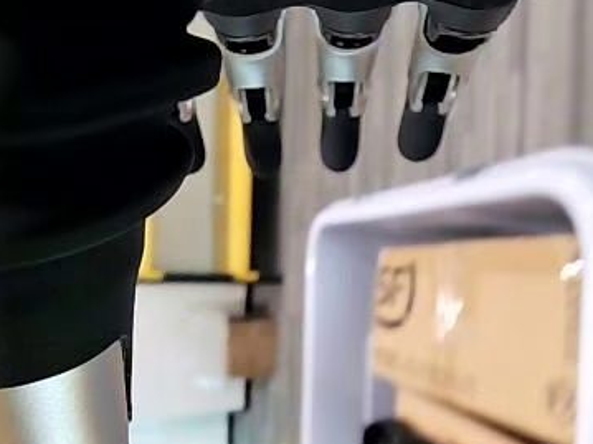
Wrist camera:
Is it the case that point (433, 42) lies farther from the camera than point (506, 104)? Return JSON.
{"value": false}
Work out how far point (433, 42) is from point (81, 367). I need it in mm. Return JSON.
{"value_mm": 113}
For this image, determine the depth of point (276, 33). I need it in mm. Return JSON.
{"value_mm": 144}
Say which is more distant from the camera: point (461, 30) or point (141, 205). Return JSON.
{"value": "point (461, 30)"}
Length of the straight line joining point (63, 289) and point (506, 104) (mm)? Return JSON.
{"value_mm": 818}
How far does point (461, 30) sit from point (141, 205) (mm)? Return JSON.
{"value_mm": 90}
